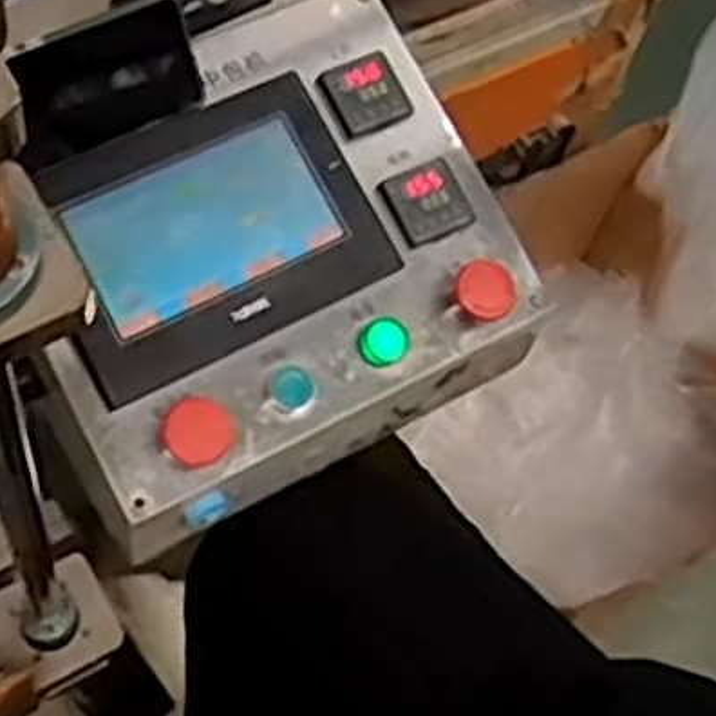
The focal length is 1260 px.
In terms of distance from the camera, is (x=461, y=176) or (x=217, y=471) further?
(x=461, y=176)

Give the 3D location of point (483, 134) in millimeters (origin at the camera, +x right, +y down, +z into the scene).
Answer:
(120, -215, 1211)

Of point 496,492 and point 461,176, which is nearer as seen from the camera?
point 461,176

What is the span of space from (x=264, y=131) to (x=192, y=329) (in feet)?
0.451

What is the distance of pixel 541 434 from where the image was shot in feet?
4.907

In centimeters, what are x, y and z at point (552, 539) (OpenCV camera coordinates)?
(21.2, 19.8, 143.0)

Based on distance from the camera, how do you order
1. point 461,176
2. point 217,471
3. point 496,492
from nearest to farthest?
1. point 217,471
2. point 461,176
3. point 496,492

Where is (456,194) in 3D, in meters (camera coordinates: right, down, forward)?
(0.063, -0.107, 0.819)

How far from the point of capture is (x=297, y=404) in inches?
29.99

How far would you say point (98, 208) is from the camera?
757mm

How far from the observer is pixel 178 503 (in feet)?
2.425

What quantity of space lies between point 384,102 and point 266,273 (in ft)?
0.476

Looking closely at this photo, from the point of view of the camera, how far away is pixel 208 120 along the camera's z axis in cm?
78.3

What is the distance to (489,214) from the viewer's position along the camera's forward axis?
82.5cm

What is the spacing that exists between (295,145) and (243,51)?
0.239 ft

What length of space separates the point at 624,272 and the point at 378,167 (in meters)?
0.780

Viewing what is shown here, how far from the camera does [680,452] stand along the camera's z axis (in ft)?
4.720

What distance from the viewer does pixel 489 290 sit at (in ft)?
2.587

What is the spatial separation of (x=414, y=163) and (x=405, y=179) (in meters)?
0.012

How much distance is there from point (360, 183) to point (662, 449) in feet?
2.443

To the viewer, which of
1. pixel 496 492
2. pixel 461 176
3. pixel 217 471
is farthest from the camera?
pixel 496 492

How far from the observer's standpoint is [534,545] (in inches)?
56.10
